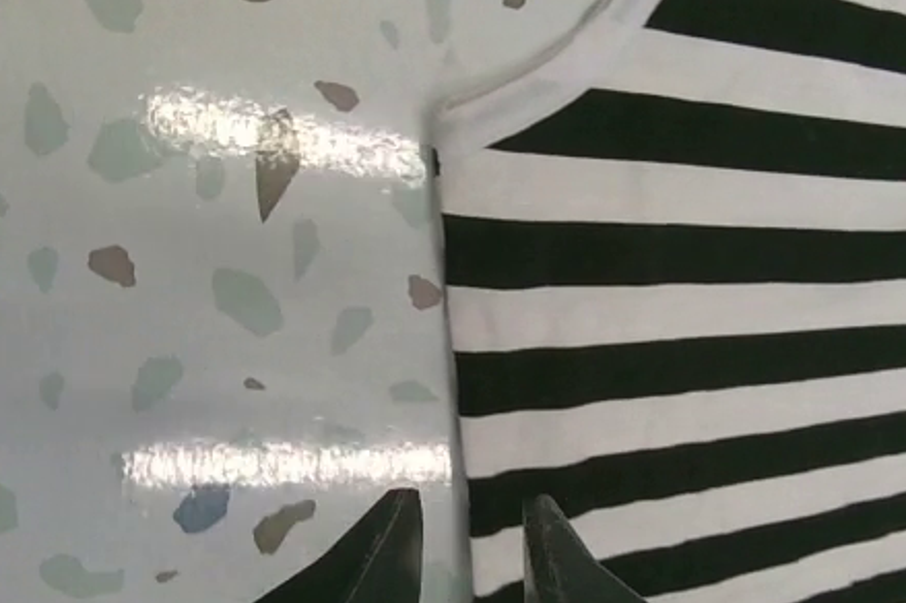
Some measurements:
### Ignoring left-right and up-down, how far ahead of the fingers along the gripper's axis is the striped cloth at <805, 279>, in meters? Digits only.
0.138

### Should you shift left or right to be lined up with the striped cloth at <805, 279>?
right

